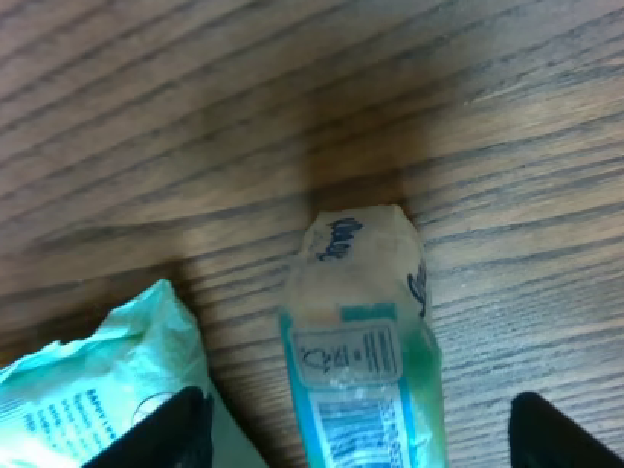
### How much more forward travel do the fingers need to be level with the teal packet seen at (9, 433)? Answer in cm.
About 1.2 cm, forward only.

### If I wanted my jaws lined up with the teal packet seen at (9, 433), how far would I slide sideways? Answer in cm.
8.5 cm left or so.

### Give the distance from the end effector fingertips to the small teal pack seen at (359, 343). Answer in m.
Around 0.021 m to the small teal pack seen at (359, 343).

